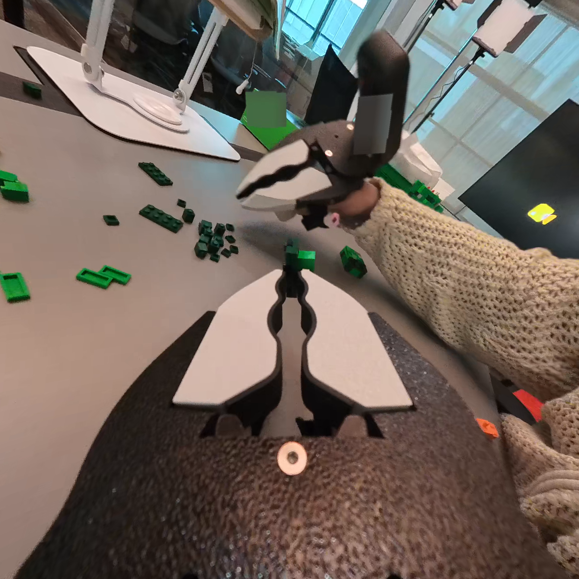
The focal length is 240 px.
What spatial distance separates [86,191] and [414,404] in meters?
0.252

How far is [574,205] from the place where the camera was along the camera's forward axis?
2.082 meters

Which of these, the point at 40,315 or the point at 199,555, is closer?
the point at 199,555

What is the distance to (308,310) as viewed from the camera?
97 mm

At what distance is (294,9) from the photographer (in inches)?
159.15

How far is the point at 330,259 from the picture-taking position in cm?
36.3

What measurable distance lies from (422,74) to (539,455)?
486.0 centimetres

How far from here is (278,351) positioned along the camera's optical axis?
0.258ft

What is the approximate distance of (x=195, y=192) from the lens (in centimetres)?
27.7

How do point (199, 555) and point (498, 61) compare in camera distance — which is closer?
point (199, 555)

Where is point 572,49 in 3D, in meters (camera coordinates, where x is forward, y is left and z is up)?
(2.740, -3.196, 2.703)

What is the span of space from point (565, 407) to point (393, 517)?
1.189 ft

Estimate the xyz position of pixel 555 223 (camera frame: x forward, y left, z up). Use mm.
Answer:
(2164, -2368, 587)

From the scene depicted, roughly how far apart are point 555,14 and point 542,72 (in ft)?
1.726

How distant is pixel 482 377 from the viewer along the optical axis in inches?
15.54

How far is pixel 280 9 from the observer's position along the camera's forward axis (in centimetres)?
31.7

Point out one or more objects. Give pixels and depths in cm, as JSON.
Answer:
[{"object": "small green built block", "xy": [353, 261], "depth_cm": 36.2}, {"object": "small green lego assembly", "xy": [297, 257], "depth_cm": 13.5}]

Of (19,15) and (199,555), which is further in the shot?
(19,15)
